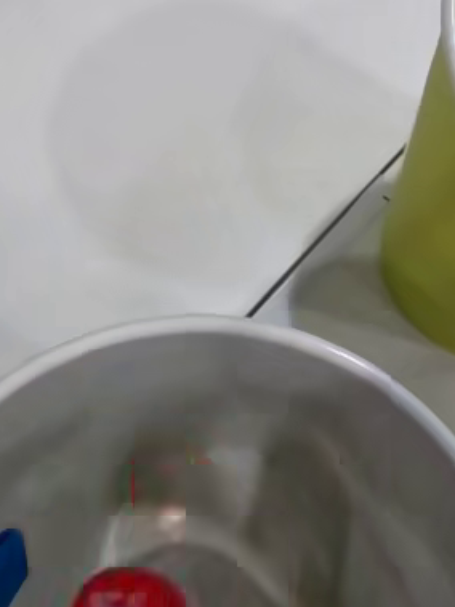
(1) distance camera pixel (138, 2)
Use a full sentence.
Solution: Relative to the camera, pixel (138, 2) sits at a depth of 51.8 cm.
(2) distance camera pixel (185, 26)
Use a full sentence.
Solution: Relative to the camera, pixel (185, 26) sits at a depth of 51.0 cm.
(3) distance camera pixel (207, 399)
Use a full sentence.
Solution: Relative to the camera, pixel (207, 399) sits at a depth of 26.4 cm.
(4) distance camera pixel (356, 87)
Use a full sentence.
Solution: Relative to the camera, pixel (356, 87) sits at a depth of 49.2 cm.
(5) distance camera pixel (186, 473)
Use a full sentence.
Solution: Relative to the camera, pixel (186, 473) sits at a depth of 34.3 cm.
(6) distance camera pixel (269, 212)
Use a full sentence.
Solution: Relative to the camera, pixel (269, 212) sits at a depth of 46.3 cm.
